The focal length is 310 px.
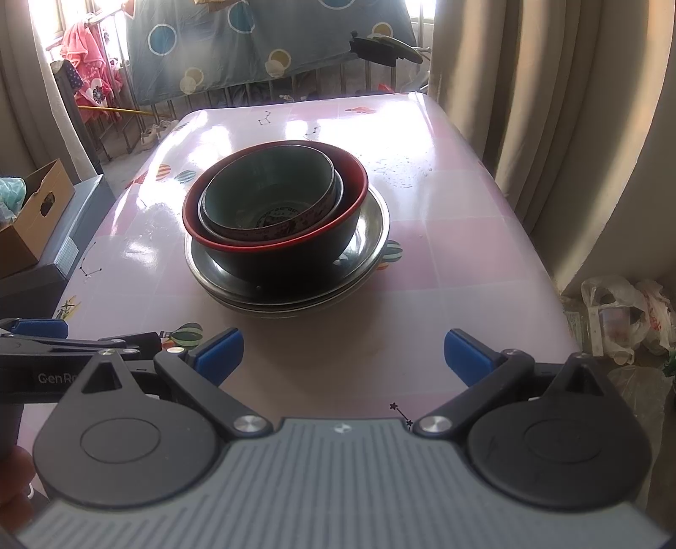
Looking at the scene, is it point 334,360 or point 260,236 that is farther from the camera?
point 334,360

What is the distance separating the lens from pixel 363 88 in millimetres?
1780

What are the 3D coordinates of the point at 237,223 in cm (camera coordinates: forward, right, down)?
(29.3, -10.6, -3.6)

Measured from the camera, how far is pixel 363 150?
1.607ft

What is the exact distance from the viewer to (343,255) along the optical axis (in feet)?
0.983

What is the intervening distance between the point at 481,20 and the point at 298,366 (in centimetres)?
80.0

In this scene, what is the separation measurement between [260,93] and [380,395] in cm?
205.1

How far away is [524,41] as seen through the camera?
0.505m

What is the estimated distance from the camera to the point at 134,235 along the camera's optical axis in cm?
38.4

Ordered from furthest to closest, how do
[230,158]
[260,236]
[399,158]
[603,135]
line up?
[603,135] → [399,158] → [230,158] → [260,236]

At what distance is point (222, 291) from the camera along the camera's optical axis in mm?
266

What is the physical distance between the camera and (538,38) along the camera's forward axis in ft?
1.513

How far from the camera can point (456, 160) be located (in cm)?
46.5

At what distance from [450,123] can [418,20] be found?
1.393 metres

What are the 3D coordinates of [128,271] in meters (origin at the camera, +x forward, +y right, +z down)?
(0.339, -0.283, 0.014)

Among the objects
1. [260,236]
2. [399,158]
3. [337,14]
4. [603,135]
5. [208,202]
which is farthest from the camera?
[337,14]

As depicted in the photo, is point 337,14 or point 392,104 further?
point 337,14

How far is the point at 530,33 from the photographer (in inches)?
18.56

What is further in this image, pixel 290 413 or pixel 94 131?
pixel 94 131

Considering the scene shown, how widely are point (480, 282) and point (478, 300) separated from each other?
0.92 inches

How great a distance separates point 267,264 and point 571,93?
2.914 ft

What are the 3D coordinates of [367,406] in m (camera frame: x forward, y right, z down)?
(0.235, 0.017, 0.118)

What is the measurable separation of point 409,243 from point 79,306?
0.429 m
